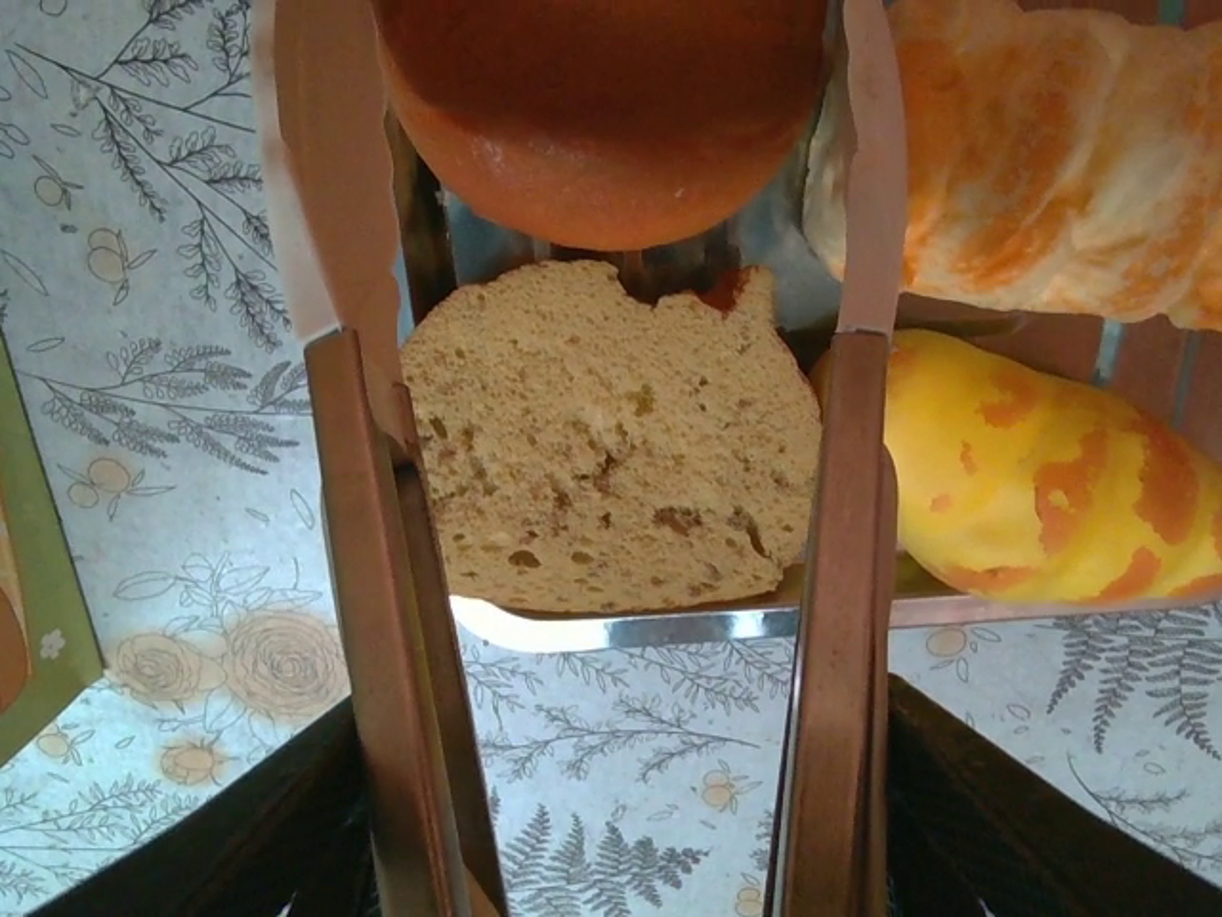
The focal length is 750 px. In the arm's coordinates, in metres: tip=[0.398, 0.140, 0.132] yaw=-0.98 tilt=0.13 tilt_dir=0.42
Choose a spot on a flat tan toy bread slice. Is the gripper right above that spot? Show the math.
Flat tan toy bread slice: pixel (611, 449)
Going straight down, the gripper lands at: (615, 469)
Gap right in the picture ≈ -0.001 m
Gap up in the picture ≈ 0.006 m
Picture right, in the arm's axes = (cos(yaw), sin(yaw)) = (cos(-0.98), sin(-0.98)) = (0.557, -0.830)
Picture up, in the arm's axes = (-sin(yaw), cos(yaw)) = (0.830, 0.557)
Move = gap right × picture right + gap up × picture up = -0.001 × (0.557, -0.830) + 0.006 × (0.830, 0.557) = (0.004, 0.004) m
Target = tip + move = (0.398, 0.140) + (0.004, 0.004) = (0.402, 0.144) m
Distance to move = √(0.004² + 0.004²) = 0.006 m
Lined up (within 0.02 m)? 0.006 < 0.02, so yes
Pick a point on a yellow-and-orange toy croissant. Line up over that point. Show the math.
Yellow-and-orange toy croissant: pixel (1032, 480)
Going straight down, the gripper lands at: (615, 469)
Gap right in the picture ≈ 0.098 m
Gap up in the picture ≈ -0.001 m
Picture right, in the arm's axes = (cos(yaw), sin(yaw)) = (cos(-0.98), sin(-0.98)) = (0.557, -0.830)
Picture up, in the arm's axes = (-sin(yaw), cos(yaw)) = (0.830, 0.557)
Move = gap right × picture right + gap up × picture up = 0.098 × (0.557, -0.830) + (-0.001) × (0.830, 0.557) = (0.054, -0.082) m
Target = tip + move = (0.398, 0.140) + (0.054, -0.082) = (0.452, 0.058) m
Distance to move = √(0.054² + (-0.082)²) = 0.098 m
Lined up before the move (within 0.02 m)? 0.098 ≥ 0.02, so no
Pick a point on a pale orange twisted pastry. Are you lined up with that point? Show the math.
Pale orange twisted pastry: pixel (1041, 155)
Going straight down, the gripper lands at: (615, 469)
Gap right in the picture ≈ 0.081 m
Gap up in the picture ≈ 0.070 m
Picture right, in the arm's axes = (cos(yaw), sin(yaw)) = (cos(-0.98), sin(-0.98)) = (0.557, -0.830)
Picture up, in the arm's axes = (-sin(yaw), cos(yaw)) = (0.830, 0.557)
Move = gap right × picture right + gap up × picture up = 0.081 × (0.557, -0.830) + 0.070 × (0.830, 0.557) = (0.103, -0.028) m
Target = tip + move = (0.398, 0.140) + (0.103, -0.028) = (0.501, 0.112) m
Distance to move = √(0.103² + (-0.028)²) = 0.107 m
Lined up (within 0.02 m)? 0.107 ≥ 0.02, so no
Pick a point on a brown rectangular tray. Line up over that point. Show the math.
Brown rectangular tray: pixel (631, 623)
Going straight down, the gripper lands at: (615, 469)
Gap right in the picture ≈ 0.003 m
Gap up in the picture ≈ -0.054 m
Picture right, in the arm's axes = (cos(yaw), sin(yaw)) = (cos(-0.98), sin(-0.98)) = (0.557, -0.830)
Picture up, in the arm's axes = (-sin(yaw), cos(yaw)) = (0.830, 0.557)
Move = gap right × picture right + gap up × picture up = 0.003 × (0.557, -0.830) + (-0.054) × (0.830, 0.557) = (-0.043, -0.033) m
Target = tip + move = (0.398, 0.140) + (-0.043, -0.033) = (0.355, 0.107) m
Distance to move = √((-0.043)² + (-0.033)²) = 0.054 m
Lined up before the move (within 0.02 m)? 0.054 ≥ 0.02, so no
